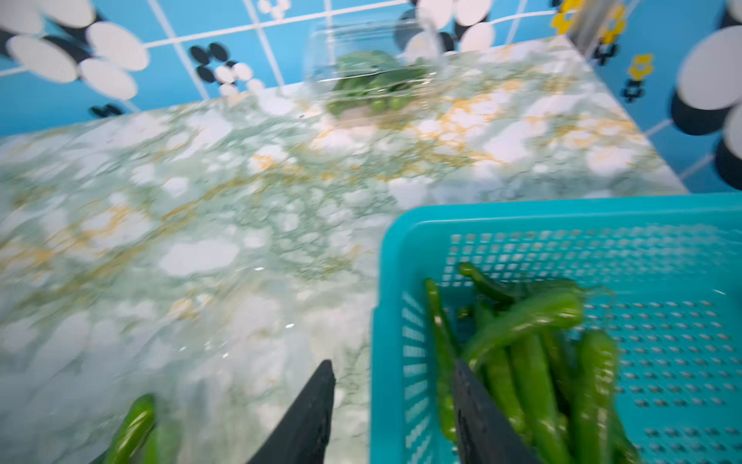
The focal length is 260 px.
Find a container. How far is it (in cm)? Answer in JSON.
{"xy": [375, 63], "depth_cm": 33.7}
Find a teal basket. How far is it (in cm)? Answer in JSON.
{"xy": [658, 248], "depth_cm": 20.0}
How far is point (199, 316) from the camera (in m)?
0.259
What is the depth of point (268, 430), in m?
0.217
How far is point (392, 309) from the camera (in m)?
0.155
